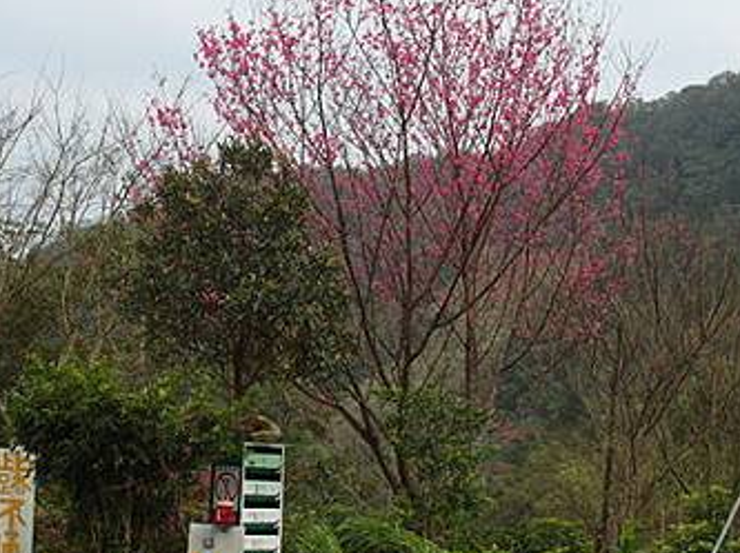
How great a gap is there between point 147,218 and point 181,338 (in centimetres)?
143

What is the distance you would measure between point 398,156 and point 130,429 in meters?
6.28

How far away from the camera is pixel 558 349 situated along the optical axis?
55.5 ft

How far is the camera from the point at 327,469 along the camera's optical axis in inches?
549

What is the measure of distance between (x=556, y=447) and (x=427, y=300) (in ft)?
32.5

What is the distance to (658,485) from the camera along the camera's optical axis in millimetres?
20174

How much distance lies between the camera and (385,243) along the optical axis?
554 inches

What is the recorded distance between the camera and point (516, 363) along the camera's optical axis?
16204mm

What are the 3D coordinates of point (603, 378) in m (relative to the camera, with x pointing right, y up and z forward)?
(3.09, -1.36, 17.44)

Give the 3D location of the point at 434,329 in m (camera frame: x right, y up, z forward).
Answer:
(0.69, -0.58, 14.04)

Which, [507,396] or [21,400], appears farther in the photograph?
[507,396]

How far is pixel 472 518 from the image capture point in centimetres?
1311

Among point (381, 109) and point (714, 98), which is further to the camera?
point (714, 98)

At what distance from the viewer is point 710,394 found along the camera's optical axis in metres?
20.7

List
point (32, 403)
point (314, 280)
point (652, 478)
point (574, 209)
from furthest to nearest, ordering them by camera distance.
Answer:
point (652, 478) → point (574, 209) → point (314, 280) → point (32, 403)

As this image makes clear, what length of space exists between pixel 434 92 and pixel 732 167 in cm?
1841

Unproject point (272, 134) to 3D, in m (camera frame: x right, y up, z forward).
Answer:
(-1.06, 1.53, 13.97)

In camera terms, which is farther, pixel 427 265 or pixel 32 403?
pixel 427 265

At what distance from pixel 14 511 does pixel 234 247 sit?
3.60m

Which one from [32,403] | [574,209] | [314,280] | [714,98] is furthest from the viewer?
[714,98]

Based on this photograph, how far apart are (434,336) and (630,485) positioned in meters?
3.48

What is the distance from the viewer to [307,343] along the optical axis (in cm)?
1205

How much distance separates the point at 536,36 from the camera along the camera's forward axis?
46.8ft
